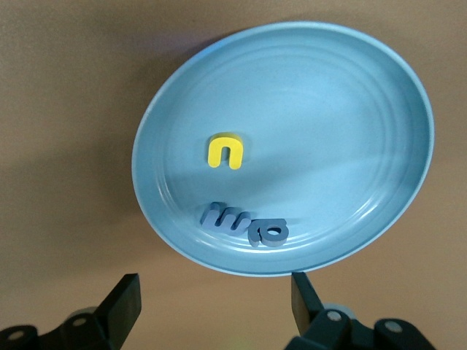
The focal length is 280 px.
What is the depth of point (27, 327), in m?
0.103
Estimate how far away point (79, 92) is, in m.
0.173
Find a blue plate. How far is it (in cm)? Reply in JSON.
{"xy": [349, 109], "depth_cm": 18.4}
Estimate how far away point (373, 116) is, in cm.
18.6
